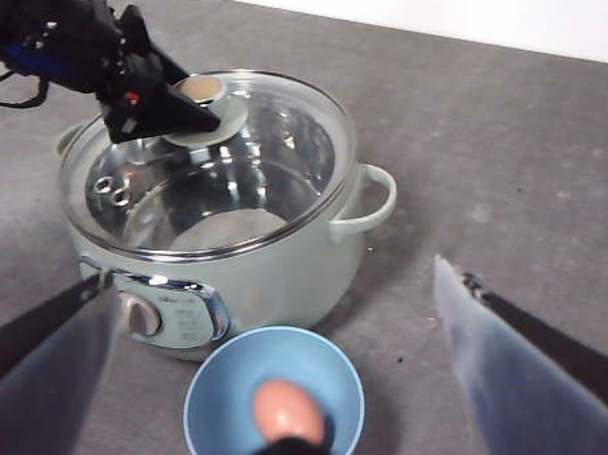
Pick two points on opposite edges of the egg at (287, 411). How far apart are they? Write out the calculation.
True span ≈ 4.8 cm
Endpoints: (252, 410), (320, 412)
Span in the image = √((320 - 252)² + (412 - 410)²) = 68 px
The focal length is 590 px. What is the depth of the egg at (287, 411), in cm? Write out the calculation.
Depth = focal length · true span / span in the image = 590 · 4.8 / 68 = 41.6 cm
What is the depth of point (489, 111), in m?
0.707
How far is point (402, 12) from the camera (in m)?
0.870
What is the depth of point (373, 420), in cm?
43.5
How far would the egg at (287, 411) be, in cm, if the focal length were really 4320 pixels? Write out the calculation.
Depth = focal length · true span / span in the image = 4320 · 4.8 / 68 = 304.9 cm
